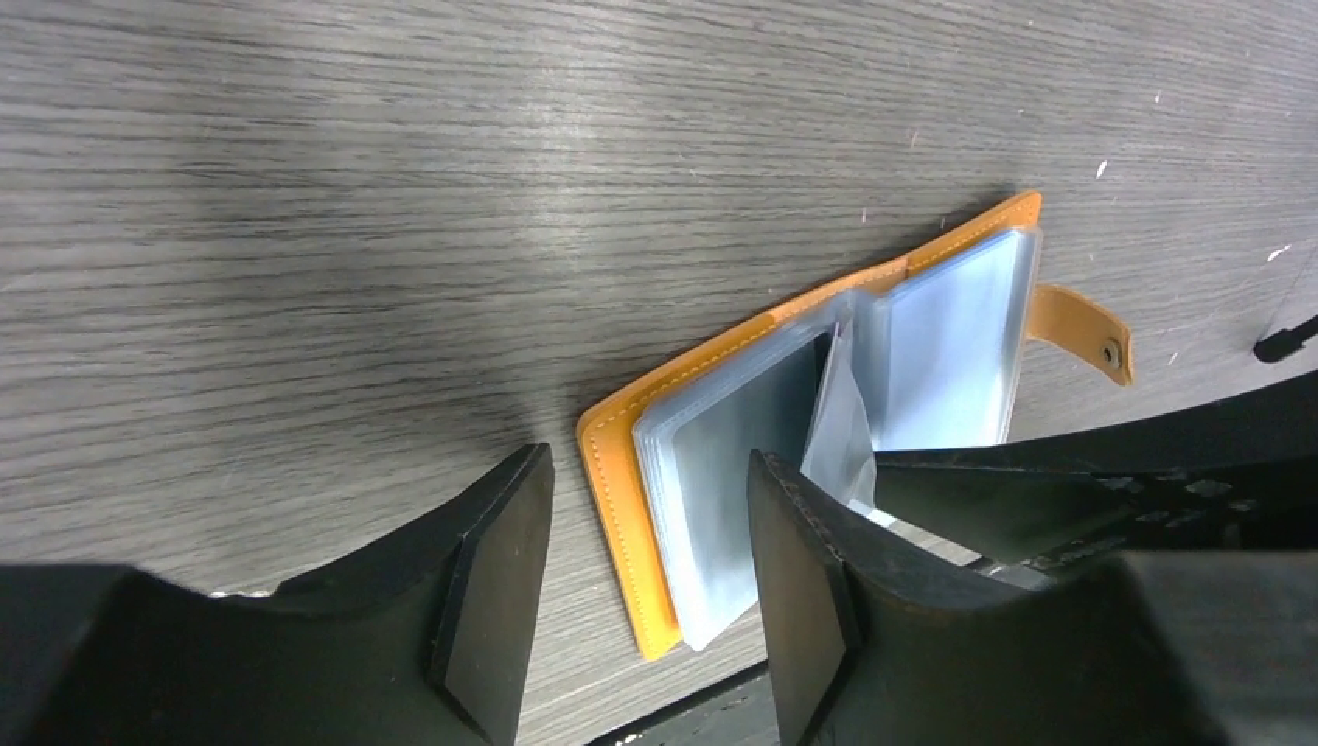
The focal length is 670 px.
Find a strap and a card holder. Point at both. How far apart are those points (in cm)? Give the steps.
Strap: pixel (1088, 330), depth ~ 22.7 cm
Card holder: pixel (614, 482), depth ~ 16.2 cm
Offset in the image plane ~ 16.3 cm
Depth offset = 22.7 - 16.2 = 6.5 cm
Total distance = sqrt(offset in the image plane**2 + depth offset**2) = sqrt(16.3**2 + 6.5**2) = 17.5 cm
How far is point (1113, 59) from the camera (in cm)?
20.3
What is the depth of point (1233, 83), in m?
0.25
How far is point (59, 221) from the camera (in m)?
0.09
